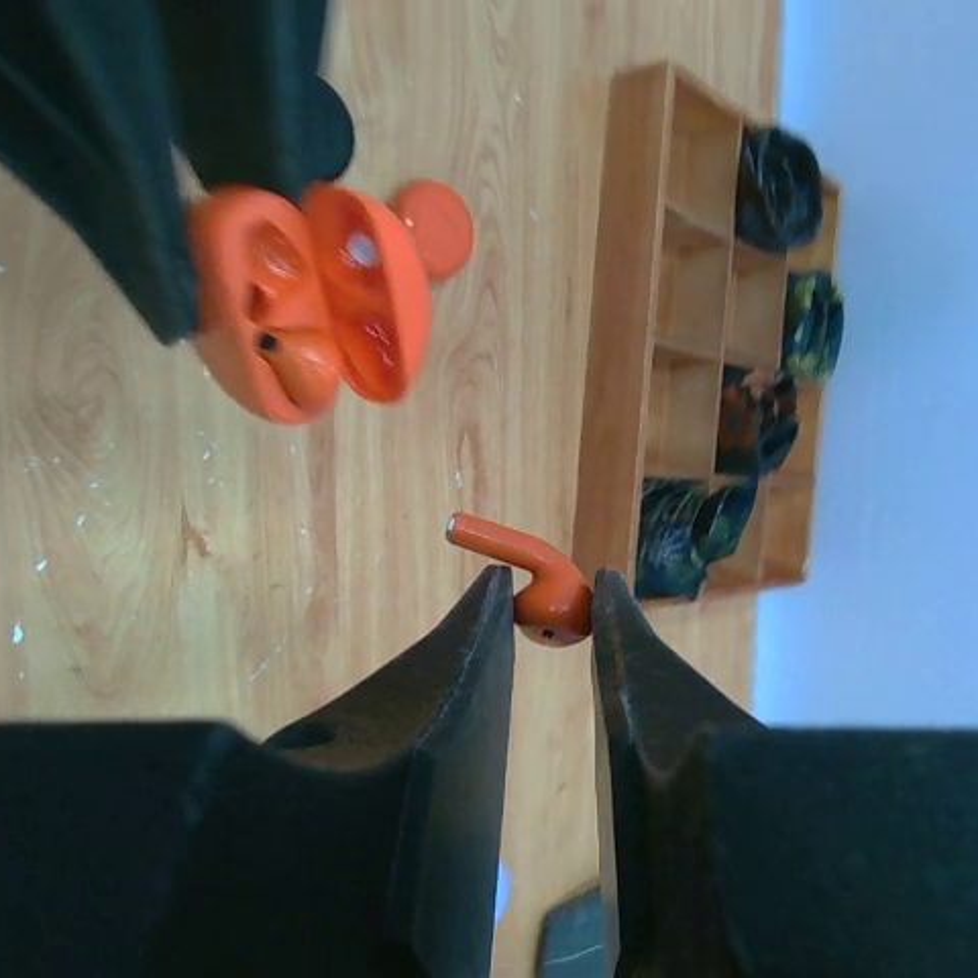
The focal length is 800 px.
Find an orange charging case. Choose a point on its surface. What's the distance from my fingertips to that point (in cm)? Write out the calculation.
Where the fingertips would meet: at (554, 588), depth ≈ 14.9 cm
Orange charging case: at (316, 290), depth ≈ 16.3 cm
Forward = object depth − fingertip depth = 16.3 − 14.9 = 1.4 cm
Right of the fingertips ≈ -5.0 cm
Down from the fingertips ≈ -6.0 cm
Straight-line distance = √(forward² + right² + down²) = √(1.4² + (-5.0)² + (-6.0)²) = 7.9 cm
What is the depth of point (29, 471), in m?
0.292
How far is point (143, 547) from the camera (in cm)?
32.5
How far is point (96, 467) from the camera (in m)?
0.309
